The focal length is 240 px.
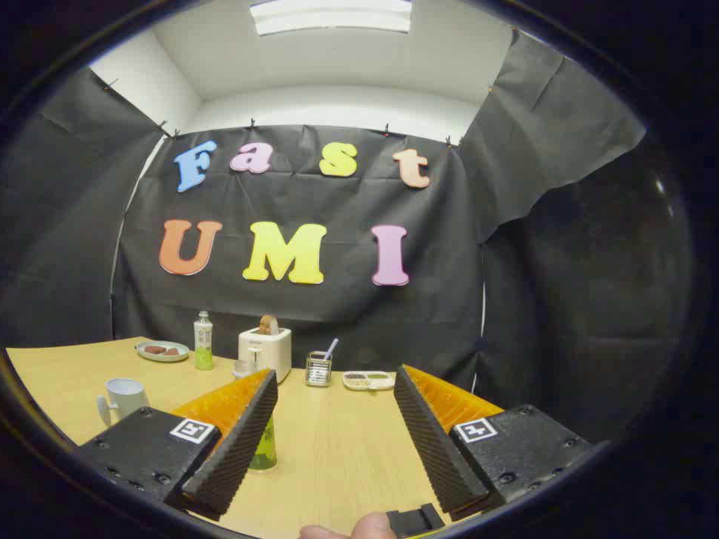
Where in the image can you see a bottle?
(264, 450)

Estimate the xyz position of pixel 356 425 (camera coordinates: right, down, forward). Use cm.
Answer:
(0.2, 35.8, 38.6)

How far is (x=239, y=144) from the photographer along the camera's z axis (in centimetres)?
107.0

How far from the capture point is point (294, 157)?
1086 millimetres

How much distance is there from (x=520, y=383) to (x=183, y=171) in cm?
190.0

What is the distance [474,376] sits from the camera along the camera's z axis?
85.2cm

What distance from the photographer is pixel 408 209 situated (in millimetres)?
1041

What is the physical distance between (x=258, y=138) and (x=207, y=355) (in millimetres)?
1282

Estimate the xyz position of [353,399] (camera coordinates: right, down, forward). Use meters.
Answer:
(-0.009, 0.375, 0.526)

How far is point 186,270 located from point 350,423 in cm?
95.3

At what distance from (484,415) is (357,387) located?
59.0 cm

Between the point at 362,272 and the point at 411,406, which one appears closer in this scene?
the point at 411,406

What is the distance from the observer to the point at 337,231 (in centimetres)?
101.5

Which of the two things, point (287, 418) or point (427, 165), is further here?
point (427, 165)

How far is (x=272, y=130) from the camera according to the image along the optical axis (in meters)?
1.11

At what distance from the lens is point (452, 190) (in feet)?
3.50

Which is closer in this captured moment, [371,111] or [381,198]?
[381,198]

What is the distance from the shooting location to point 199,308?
0.83m
